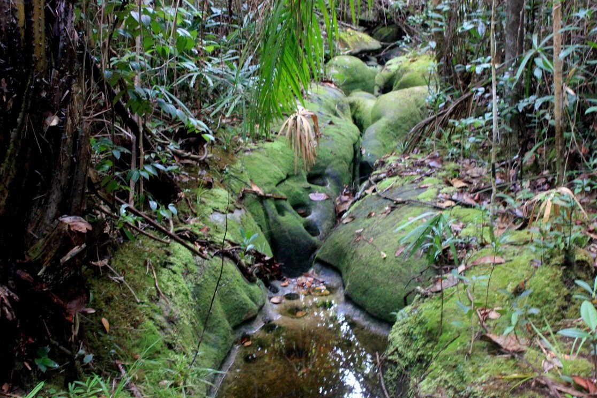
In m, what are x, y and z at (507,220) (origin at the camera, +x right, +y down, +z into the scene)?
(1.37, 0.14, 2.93)

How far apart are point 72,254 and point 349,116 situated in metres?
5.70

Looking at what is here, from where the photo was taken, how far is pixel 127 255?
2.72 m

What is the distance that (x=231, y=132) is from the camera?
4650mm

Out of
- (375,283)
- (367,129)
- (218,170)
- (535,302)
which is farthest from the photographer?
(367,129)

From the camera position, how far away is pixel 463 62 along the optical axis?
4558 mm

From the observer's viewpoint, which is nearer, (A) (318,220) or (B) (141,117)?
(B) (141,117)

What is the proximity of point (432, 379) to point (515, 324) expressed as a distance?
48 cm

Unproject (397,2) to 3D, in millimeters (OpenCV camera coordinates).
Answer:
(1213, -2406, 5460)

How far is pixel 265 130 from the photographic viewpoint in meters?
2.60

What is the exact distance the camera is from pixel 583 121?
3116mm

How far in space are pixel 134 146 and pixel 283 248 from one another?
1809 mm

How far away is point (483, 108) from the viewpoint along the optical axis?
4.14 m

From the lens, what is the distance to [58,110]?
1923mm

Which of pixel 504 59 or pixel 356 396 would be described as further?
pixel 504 59

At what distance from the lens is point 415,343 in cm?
251

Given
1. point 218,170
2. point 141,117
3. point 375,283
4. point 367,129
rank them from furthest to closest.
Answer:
point 367,129 > point 218,170 > point 375,283 > point 141,117

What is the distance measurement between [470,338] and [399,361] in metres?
0.52

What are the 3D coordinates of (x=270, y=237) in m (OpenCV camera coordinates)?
(-0.26, 0.37, 4.23)

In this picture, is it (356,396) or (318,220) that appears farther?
(318,220)

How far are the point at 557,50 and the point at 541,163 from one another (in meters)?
1.23

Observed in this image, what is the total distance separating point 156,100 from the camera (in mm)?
2588

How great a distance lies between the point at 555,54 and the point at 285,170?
3007 millimetres
